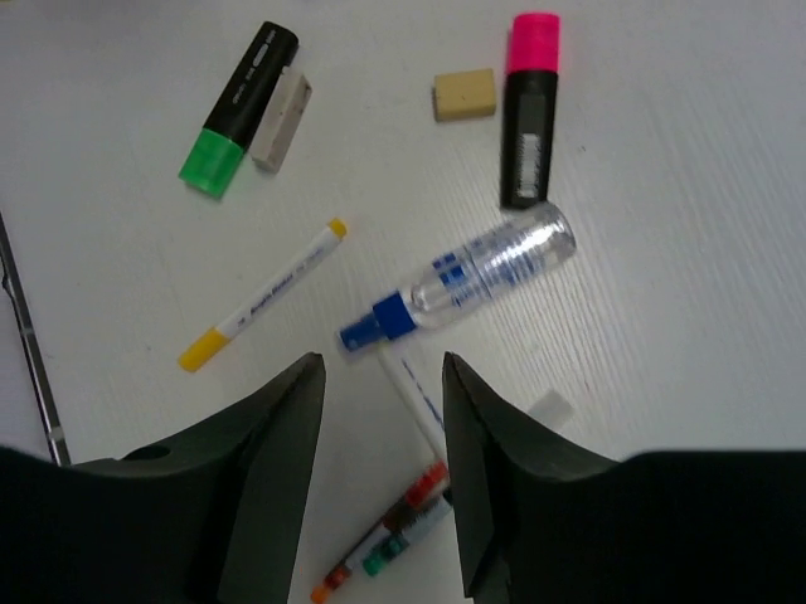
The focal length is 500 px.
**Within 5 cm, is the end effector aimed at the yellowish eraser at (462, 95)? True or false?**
True.

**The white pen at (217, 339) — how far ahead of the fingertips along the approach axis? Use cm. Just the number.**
8

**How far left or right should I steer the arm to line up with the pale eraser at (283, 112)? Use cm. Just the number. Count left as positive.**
6

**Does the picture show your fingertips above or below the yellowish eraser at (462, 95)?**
Below.

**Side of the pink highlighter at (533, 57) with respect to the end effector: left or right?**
right

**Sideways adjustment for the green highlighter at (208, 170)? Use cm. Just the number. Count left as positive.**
10

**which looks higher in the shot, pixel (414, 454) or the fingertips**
The fingertips.

